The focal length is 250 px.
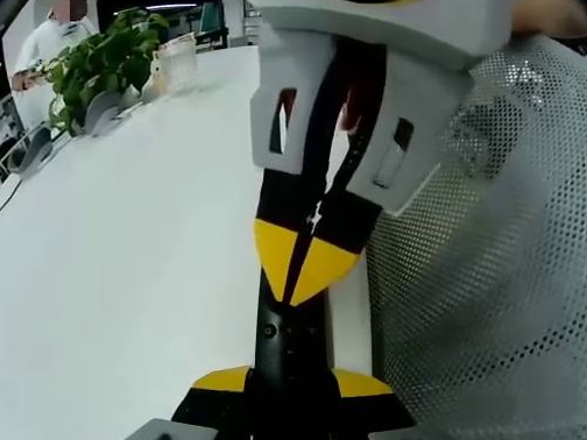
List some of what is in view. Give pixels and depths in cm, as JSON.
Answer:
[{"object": "black remote", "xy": [289, 402], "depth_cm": 9.3}]

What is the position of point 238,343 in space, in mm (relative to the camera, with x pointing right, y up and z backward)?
(-33, -73, -130)

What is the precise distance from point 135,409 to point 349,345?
0.470 ft

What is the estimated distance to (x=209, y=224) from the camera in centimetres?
19.6

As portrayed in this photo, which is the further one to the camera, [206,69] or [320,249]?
[206,69]

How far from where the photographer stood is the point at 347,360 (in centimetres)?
12.2

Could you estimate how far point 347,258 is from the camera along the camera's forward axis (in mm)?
104

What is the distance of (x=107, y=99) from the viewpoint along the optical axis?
36.0 cm

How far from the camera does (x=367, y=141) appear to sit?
8.7cm

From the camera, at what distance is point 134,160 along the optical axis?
28.2 centimetres

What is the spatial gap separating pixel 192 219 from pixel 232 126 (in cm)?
18.0

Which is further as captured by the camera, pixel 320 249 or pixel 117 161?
pixel 117 161

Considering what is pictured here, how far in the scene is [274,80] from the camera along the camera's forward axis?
8.6cm

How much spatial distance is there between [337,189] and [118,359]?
0.567 feet

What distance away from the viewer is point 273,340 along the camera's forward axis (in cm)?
12.2

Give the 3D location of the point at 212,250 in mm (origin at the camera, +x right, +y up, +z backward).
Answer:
(-61, -22, -177)

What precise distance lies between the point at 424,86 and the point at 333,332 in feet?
0.439

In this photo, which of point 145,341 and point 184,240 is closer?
point 145,341
